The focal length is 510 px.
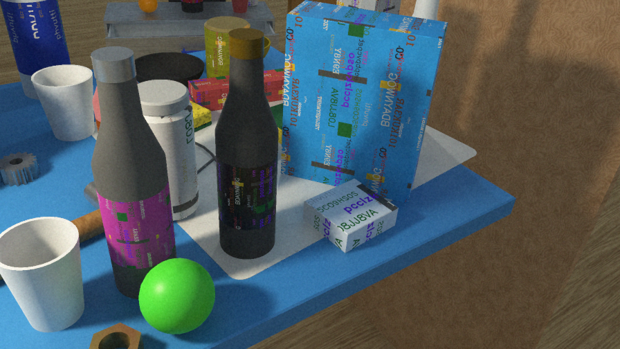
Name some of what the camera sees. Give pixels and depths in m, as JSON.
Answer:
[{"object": "ball", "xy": [176, 296], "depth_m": 0.419}, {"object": "cup", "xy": [48, 282], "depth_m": 0.411}, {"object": "bottle", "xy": [129, 174], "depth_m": 0.409}, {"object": "gear", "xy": [19, 169], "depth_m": 0.610}]

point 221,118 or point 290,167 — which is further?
point 290,167

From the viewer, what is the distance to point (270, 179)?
19.52 inches

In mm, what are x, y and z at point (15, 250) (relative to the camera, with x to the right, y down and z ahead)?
(-251, 65, 438)

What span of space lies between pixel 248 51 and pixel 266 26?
182.5cm

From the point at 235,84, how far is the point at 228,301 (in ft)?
0.673

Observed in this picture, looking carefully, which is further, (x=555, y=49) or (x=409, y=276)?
(x=409, y=276)

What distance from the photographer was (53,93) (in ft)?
2.156

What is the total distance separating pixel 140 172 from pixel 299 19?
0.254 meters

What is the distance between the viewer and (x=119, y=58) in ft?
1.230

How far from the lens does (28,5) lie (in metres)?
0.727

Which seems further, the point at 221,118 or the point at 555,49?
the point at 555,49

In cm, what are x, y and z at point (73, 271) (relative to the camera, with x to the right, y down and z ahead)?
(-19.7, 8.1, 42.9)

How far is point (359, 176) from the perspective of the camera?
639mm

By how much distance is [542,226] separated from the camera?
95.7cm

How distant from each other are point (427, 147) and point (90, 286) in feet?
1.602

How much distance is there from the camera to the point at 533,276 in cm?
100.5

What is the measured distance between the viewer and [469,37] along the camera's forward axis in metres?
0.973
